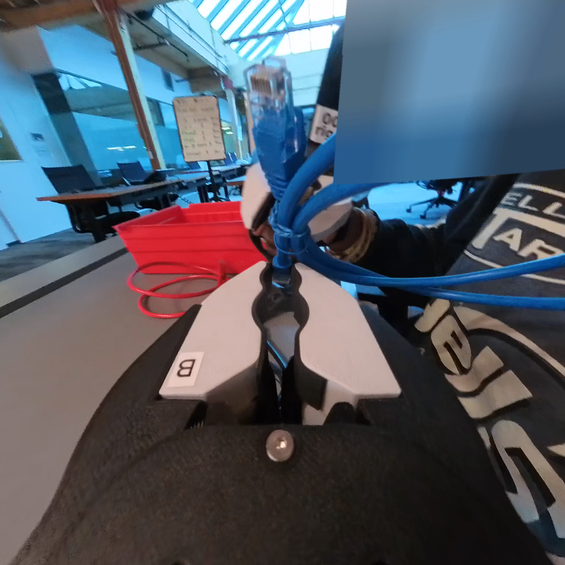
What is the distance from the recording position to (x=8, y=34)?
3.62 m

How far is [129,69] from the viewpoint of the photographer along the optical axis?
141.28 inches

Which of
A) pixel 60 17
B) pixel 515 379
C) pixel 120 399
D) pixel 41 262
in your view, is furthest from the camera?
pixel 60 17

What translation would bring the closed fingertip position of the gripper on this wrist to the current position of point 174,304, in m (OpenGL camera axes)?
(-0.169, -0.044, -0.229)

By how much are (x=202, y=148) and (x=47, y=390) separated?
1504 millimetres

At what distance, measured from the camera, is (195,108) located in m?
1.34

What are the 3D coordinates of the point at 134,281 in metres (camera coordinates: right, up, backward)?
(-0.291, 0.003, -0.464)

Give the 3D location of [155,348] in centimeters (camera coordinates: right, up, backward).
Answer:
(-4.1, -2.1, -7.6)

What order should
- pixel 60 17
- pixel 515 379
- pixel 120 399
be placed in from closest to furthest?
pixel 120 399, pixel 515 379, pixel 60 17

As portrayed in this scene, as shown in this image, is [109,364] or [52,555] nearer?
[52,555]

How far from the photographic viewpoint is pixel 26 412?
0.723 ft

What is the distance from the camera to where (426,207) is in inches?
139.38

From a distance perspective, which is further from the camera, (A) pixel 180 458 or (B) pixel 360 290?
(B) pixel 360 290

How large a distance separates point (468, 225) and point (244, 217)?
0.30 metres

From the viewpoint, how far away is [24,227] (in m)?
3.85

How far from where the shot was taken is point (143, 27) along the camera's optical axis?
14.706 feet

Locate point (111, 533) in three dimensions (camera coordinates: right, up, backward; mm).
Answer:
(-28, -41, -39)

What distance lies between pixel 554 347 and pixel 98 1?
5.66 metres

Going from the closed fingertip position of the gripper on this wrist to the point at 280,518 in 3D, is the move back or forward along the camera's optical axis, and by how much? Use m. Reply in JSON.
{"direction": "back", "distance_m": 0.103}

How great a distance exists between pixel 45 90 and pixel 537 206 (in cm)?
652.0

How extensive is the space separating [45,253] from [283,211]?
4.53 m

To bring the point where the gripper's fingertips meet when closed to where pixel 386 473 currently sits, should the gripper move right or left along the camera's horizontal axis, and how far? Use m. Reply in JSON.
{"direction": "right", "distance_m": 0.021}

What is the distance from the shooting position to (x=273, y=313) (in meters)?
0.33

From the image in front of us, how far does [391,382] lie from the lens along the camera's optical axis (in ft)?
0.21

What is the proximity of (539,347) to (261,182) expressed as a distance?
185 millimetres

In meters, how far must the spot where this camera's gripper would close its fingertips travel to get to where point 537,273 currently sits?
0.17
